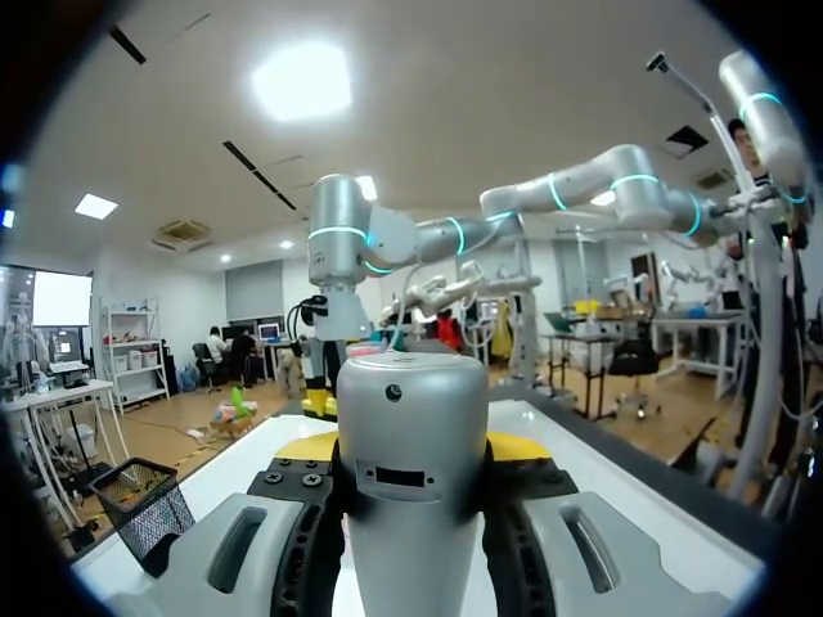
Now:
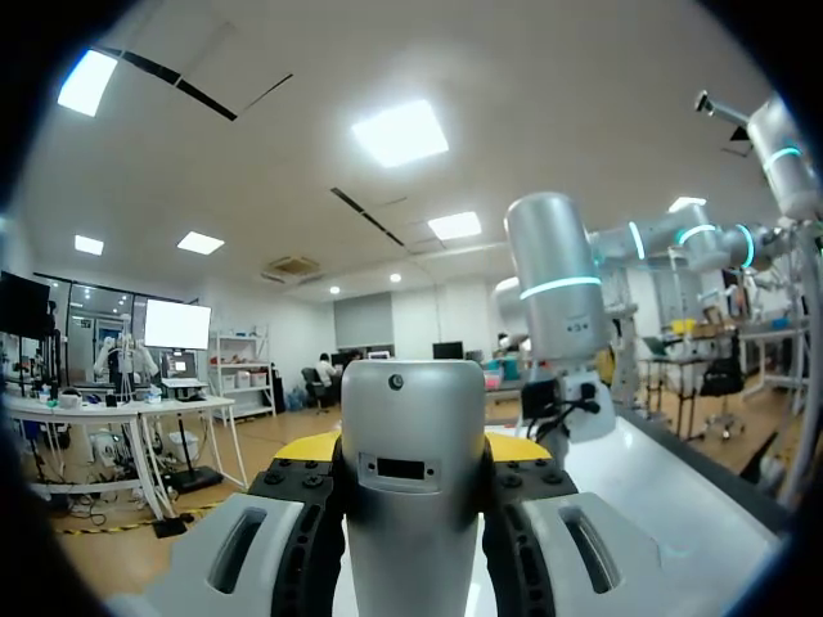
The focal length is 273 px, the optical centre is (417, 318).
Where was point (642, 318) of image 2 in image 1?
[542, 295]
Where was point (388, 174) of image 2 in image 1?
[286, 128]
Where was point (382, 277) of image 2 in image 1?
[273, 243]
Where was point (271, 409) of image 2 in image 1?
[165, 391]
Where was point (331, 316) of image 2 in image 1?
[222, 287]
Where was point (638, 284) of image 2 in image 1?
[540, 260]
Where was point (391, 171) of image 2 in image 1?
[289, 125]
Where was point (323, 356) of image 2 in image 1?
[213, 330]
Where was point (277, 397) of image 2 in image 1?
[169, 378]
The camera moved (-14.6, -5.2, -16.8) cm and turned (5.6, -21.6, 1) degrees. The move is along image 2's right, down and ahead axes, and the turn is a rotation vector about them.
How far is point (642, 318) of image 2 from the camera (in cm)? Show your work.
Same point in image 1: (542, 295)
Lens distortion: too large to triangulate
Depth ≈ 379.3 cm
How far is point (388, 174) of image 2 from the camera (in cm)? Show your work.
Same point in image 1: (286, 128)
Lens distortion: too large to triangulate
Depth ≈ 229.1 cm
